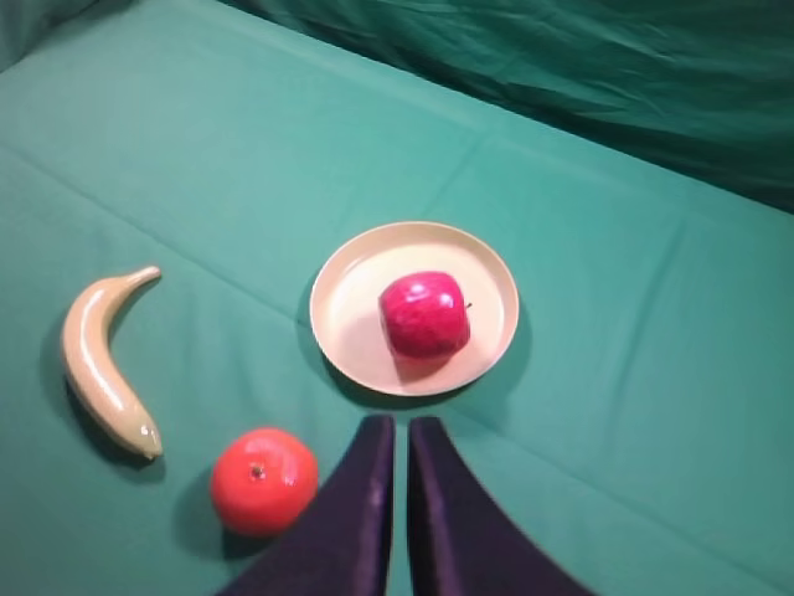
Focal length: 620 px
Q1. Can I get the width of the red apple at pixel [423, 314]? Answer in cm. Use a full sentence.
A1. Measured across, the red apple at pixel [423, 314] comes to 6.7 cm.

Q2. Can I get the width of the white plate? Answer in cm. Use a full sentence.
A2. The white plate measures 18.3 cm across.

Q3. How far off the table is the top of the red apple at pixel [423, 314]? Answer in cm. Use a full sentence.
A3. The top of the red apple at pixel [423, 314] is 7.8 cm above the table.

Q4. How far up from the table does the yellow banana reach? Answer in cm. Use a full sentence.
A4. The yellow banana stands 3.9 cm high.

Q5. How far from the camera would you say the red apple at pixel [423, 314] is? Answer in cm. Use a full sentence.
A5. From the lens, the red apple at pixel [423, 314] is about 47.4 cm away.

